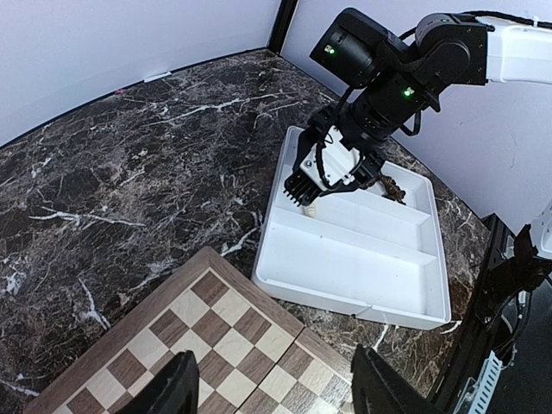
Input: Point (x=424, y=386) — depth?
Output: Depth: 30.8 cm.
Input: Of point (x=462, y=244) and point (x=364, y=185), which is a longer way from the camera?
Output: My answer is point (x=462, y=244).
Input: How far does point (x=94, y=202) lie from the point of view of this shot?
Output: Roughly 34.8 cm from the viewpoint.
Input: From where the camera is, is point (x=75, y=98) the more distant one compared to point (x=40, y=304)?
Output: Yes
